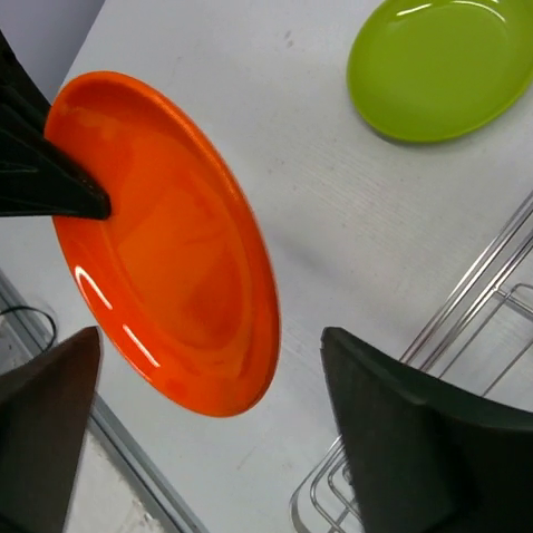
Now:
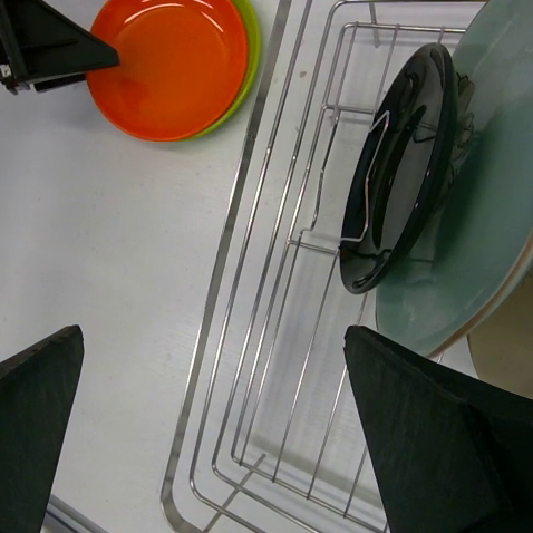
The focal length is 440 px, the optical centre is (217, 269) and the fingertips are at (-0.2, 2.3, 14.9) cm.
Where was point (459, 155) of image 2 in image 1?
out of view
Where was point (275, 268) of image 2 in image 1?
[466, 311]
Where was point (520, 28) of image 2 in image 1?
out of view
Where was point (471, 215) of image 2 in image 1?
out of view
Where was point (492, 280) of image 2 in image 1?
out of view
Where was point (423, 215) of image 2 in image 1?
out of view
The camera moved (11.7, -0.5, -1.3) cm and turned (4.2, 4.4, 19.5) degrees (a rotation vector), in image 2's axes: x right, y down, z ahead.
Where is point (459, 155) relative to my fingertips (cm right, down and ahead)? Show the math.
Same point in image 1: out of view, so can't triangulate
Depth ~ 22.3 cm
Right of the camera ~ 12.4 cm
Down from the camera ~ -5.9 cm
Offset = (right, down, depth) - fingertips = (12.4, -5.9, 22.3) - (-0.2, 2.3, 14.9) = (12.6, -8.2, 7.4) cm
Between the fingers? no
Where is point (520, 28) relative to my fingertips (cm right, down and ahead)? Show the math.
Same point in image 1: out of view, so can't triangulate
Depth ~ 19.4 cm
Right of the camera ~ 13.5 cm
Down from the camera ~ -10.8 cm
Offset = (right, down, depth) - fingertips = (13.5, -10.8, 19.4) - (-0.2, 2.3, 14.9) = (13.7, -13.1, 4.5) cm
Between the fingers? no
